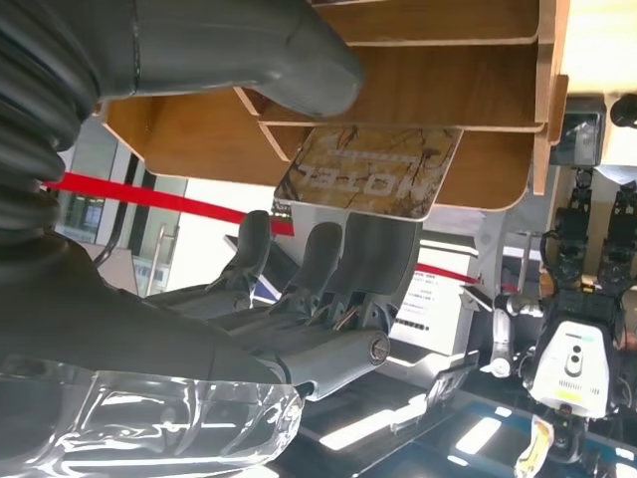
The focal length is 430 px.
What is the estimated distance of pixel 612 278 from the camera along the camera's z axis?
67.35 inches

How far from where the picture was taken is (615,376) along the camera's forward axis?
161.2cm

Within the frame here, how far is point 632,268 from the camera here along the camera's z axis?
1710mm

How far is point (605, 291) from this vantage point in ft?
5.71

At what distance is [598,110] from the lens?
31.6 centimetres

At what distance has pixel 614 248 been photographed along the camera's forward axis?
171.1 centimetres

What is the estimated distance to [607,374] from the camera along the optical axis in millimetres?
1591

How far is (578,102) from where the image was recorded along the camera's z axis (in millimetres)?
326

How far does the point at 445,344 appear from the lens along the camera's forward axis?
7.23m
